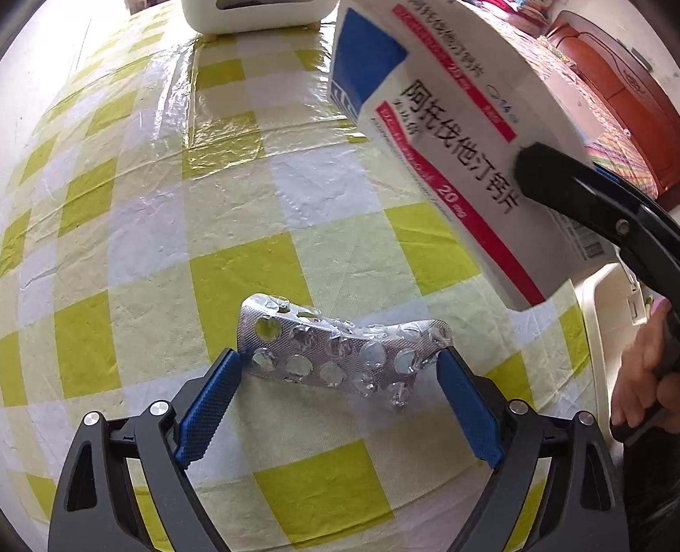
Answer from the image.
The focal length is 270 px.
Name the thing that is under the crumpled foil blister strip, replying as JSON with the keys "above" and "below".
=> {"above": "foil blister strip", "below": "checked tablecloth"}
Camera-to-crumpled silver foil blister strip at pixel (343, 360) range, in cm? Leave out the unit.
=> 10.8
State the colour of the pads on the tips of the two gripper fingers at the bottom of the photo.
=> The pads on the gripper fingertips are blue.
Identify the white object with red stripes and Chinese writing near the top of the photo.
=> A medicine box
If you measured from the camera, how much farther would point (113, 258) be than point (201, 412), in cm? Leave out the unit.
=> 4.7
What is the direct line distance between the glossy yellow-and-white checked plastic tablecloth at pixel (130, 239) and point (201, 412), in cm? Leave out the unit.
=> 11.5
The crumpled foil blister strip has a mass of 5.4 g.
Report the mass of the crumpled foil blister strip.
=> The crumpled foil blister strip has a mass of 5.4 g.
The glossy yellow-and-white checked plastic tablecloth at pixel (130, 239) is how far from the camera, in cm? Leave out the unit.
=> 12.4
